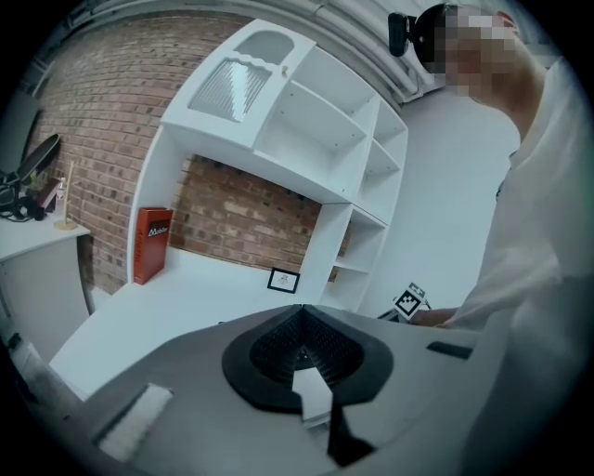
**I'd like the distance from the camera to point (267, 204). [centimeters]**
About 71.3 cm

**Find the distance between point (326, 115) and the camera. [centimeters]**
About 47.6 cm

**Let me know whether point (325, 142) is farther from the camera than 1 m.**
No

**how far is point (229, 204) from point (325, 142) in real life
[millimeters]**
About 597 mm

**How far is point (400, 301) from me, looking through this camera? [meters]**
About 0.303 m

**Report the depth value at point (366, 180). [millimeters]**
About 836 mm

